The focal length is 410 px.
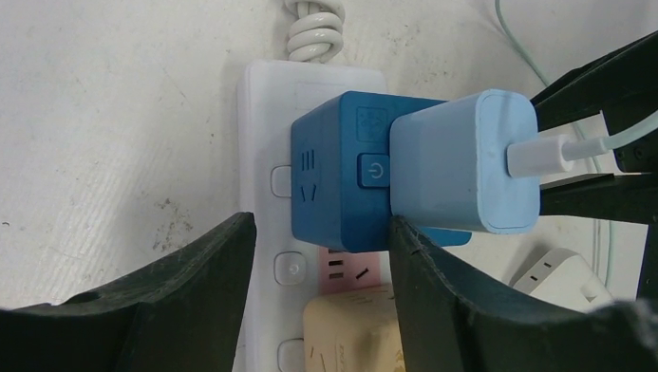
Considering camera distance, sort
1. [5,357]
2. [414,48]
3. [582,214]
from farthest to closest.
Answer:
[414,48], [582,214], [5,357]

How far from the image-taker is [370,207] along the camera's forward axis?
0.15 meters

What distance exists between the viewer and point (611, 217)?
0.565ft

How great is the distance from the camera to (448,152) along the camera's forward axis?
5.19 inches

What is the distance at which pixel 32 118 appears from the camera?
0.19 metres

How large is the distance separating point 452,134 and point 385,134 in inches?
1.33

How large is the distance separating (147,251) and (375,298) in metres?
0.11

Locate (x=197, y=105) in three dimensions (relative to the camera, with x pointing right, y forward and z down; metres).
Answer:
(-0.069, 0.216, -0.042)

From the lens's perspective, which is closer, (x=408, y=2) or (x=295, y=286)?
(x=295, y=286)

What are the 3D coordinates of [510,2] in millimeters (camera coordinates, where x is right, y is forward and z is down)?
(134, 296, -135)

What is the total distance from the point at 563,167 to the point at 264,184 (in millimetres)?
128

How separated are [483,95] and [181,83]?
15.5cm

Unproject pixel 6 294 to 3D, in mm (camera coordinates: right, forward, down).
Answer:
(-144, 184, 48)

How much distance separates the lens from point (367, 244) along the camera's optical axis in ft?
0.51

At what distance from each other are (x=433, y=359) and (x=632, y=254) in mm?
338

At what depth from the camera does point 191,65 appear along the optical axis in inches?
8.49

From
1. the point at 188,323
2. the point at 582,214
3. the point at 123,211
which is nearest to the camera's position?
the point at 188,323

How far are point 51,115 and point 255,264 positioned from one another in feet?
0.39

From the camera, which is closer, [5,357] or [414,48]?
[5,357]

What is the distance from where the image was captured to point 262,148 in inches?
7.82

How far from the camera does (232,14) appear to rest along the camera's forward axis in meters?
0.22

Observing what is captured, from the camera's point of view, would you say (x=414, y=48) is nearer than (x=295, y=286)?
No

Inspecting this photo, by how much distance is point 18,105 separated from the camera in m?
0.19
